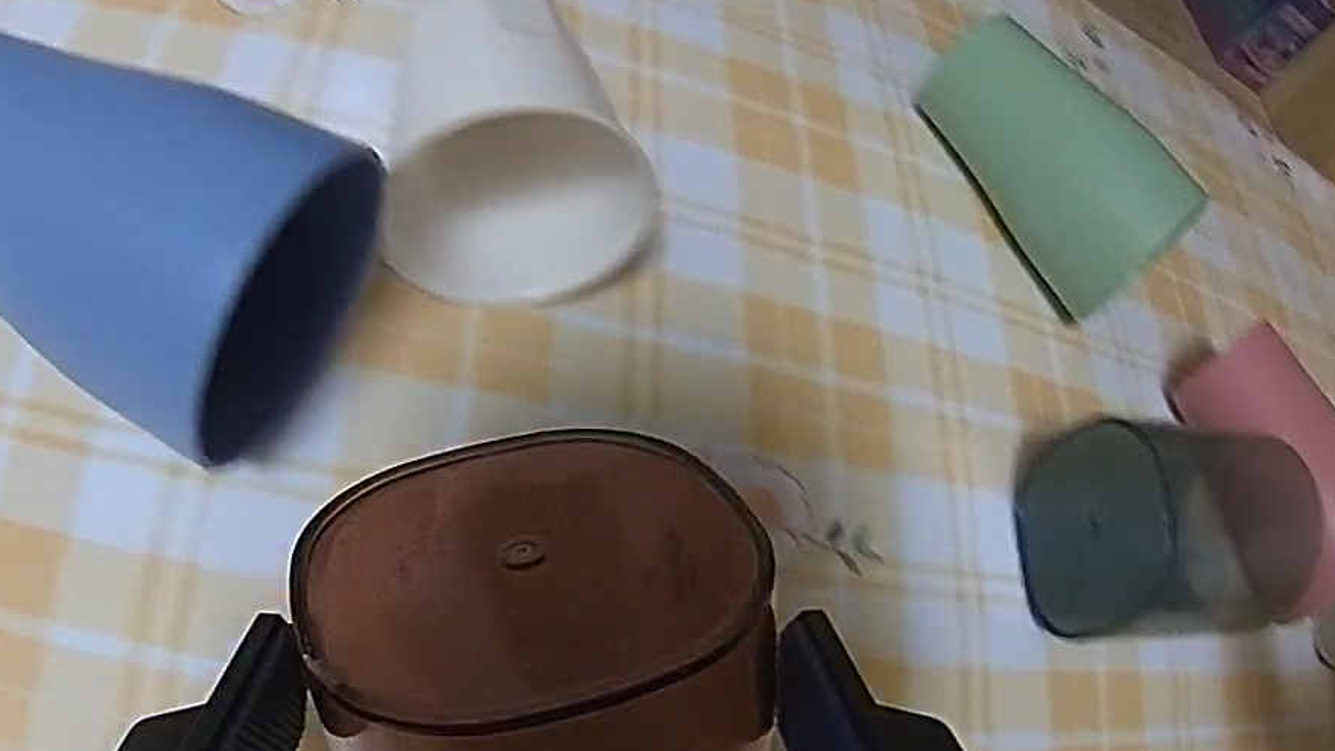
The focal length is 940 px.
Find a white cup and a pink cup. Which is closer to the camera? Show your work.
White cup: pixel (522, 193), depth: about 21.4 cm
Pink cup: pixel (1247, 385), depth: about 26.6 cm
Comparison: 21.4 < 26.6
Closer: white cup
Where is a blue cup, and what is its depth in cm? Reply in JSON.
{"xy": [175, 242], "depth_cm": 14.4}
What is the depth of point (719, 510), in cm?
11.8
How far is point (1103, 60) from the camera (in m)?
0.428
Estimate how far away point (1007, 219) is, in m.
0.307
